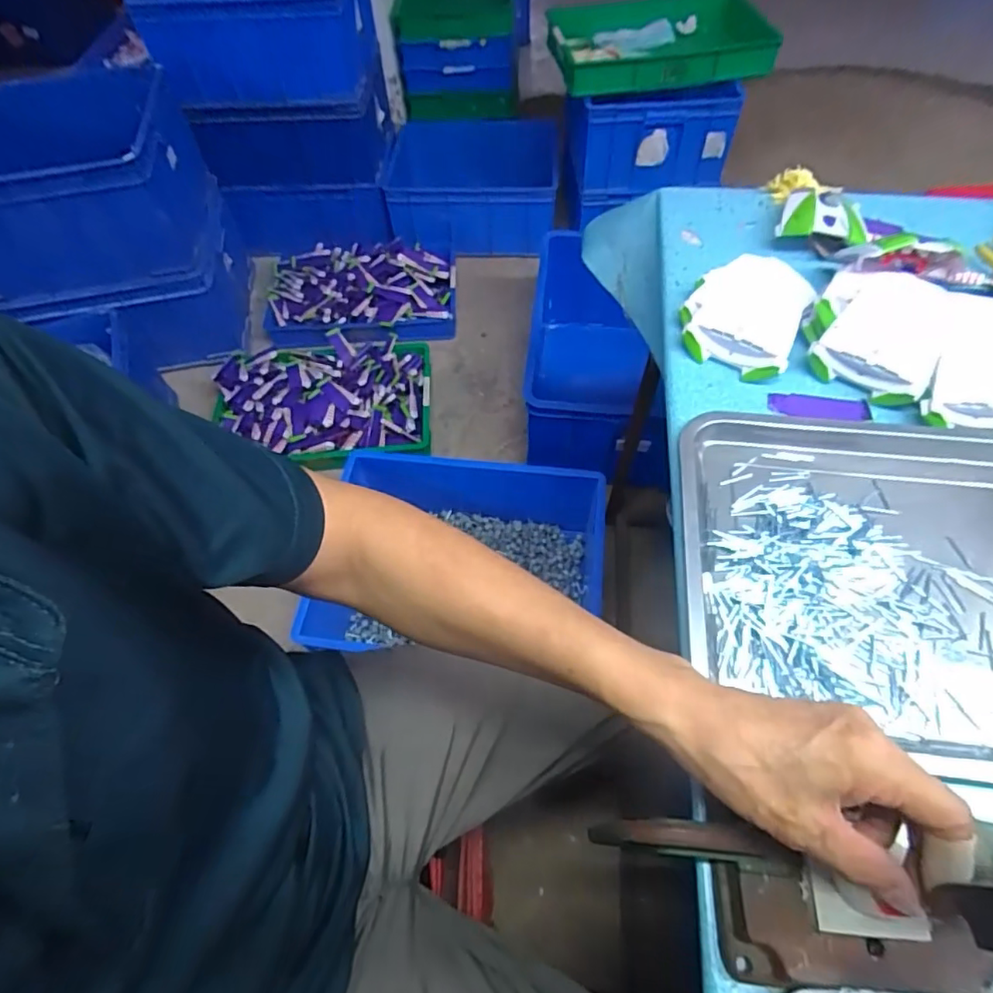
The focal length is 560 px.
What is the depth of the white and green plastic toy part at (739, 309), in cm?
57.1
